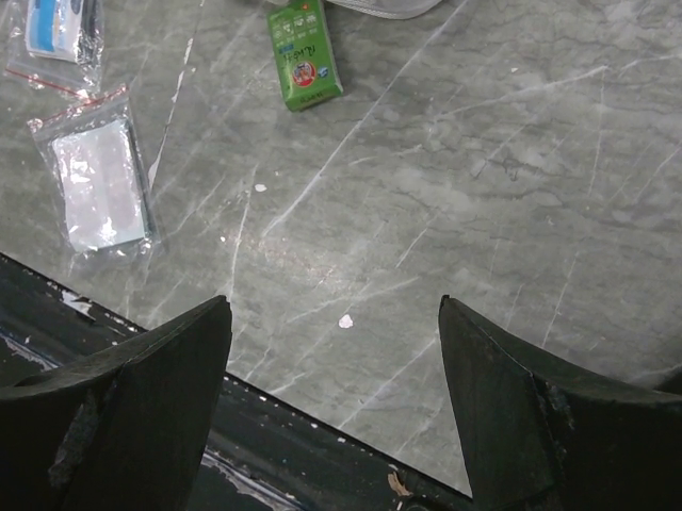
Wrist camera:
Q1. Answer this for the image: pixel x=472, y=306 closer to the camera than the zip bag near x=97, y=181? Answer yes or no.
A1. Yes

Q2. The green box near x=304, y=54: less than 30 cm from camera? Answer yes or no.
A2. Yes

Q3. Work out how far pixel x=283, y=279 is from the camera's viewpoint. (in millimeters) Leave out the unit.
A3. 285

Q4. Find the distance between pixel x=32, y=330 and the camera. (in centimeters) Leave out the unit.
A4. 34.7

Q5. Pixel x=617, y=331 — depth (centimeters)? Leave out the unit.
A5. 23.4

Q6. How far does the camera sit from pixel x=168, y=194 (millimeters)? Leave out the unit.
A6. 303

